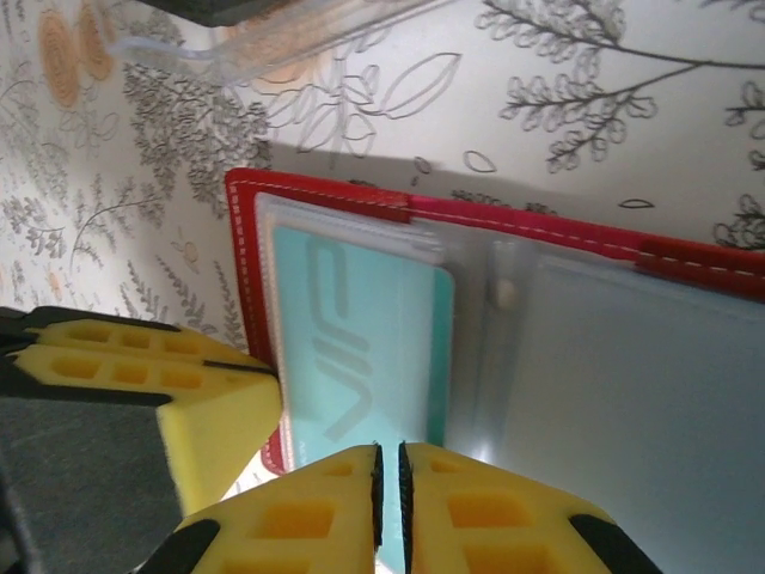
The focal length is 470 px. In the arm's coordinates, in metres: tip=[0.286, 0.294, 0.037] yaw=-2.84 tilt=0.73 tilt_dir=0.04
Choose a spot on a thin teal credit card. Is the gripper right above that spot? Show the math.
Thin teal credit card: at (362, 313)
Going straight down, the gripper lands at: (425, 439)
Gap right in the picture ≈ -0.015 m
Gap up in the picture ≈ 0.026 m
Picture right, in the arm's axes = (cos(yaw), sin(yaw)) = (cos(-2.84), sin(-2.84)) = (-0.955, -0.297)
Picture up, in the arm's axes = (-sin(yaw), cos(yaw)) = (0.297, -0.955)
Move = gap right × picture right + gap up × picture up = -0.015 × (-0.955, -0.297) + 0.026 × (0.297, -0.955) = (0.022, -0.020) m
Target = tip + move = (0.286, 0.294) + (0.022, -0.020) = (0.308, 0.274) m
Distance to move = √(0.022² + (-0.020)²) = 0.030 m
Lined up (within 0.02 m)? 0.030 ≥ 0.02, so no
